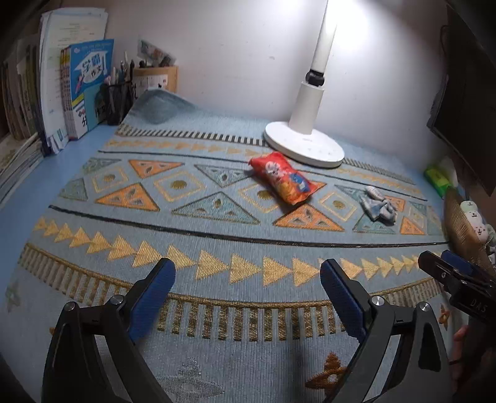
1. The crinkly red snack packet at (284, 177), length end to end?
7.1cm.
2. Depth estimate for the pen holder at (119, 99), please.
27.9cm.
